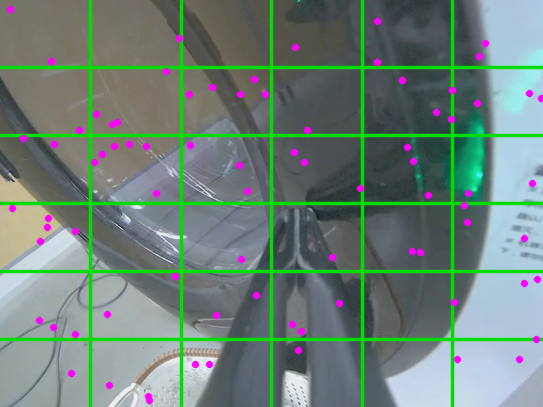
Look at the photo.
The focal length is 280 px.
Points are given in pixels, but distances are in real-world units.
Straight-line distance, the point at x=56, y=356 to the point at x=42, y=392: 80 mm.
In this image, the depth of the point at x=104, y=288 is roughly 807 mm.
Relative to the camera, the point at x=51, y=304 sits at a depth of 817 mm.
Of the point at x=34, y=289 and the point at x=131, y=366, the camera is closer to the point at x=131, y=366.
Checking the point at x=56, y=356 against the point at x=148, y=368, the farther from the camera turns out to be the point at x=56, y=356.
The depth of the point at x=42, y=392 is 616 mm.
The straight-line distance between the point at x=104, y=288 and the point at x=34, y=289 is 281 mm.
